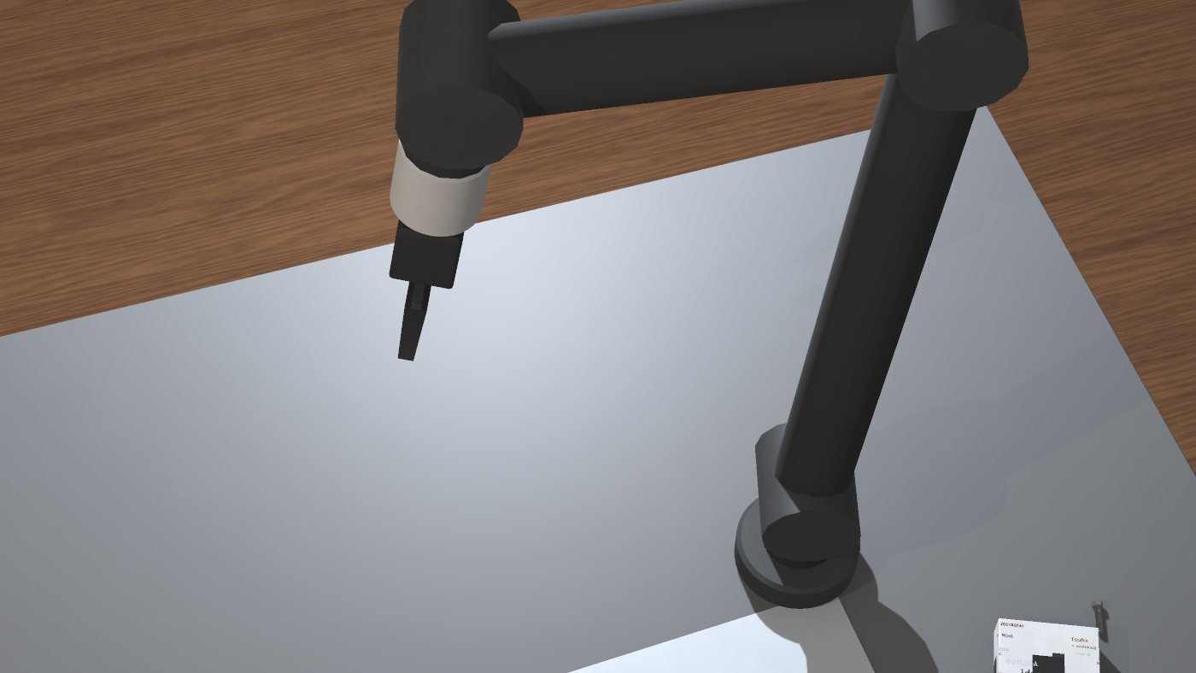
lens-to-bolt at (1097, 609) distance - 2.09 metres
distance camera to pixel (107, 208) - 3.31 metres
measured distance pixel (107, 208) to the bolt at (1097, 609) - 1.75 metres
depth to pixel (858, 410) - 1.87 metres
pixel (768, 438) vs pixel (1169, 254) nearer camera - pixel (768, 438)
